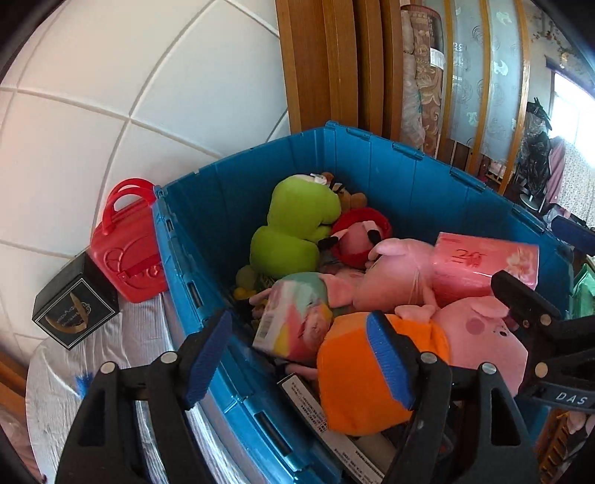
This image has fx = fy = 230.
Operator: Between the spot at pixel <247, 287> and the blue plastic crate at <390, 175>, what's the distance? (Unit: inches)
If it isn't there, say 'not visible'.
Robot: 14.5 inches
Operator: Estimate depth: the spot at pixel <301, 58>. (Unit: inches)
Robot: It's about 17.5 inches away.
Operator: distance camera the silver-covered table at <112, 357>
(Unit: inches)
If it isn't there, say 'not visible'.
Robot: Close to 16.0 inches.
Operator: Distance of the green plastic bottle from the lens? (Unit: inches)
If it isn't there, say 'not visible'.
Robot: not visible
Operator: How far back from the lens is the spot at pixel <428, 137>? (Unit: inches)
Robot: It's about 34.1 inches away.
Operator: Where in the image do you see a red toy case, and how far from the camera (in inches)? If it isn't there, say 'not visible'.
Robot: <126, 245>, 16.0 inches
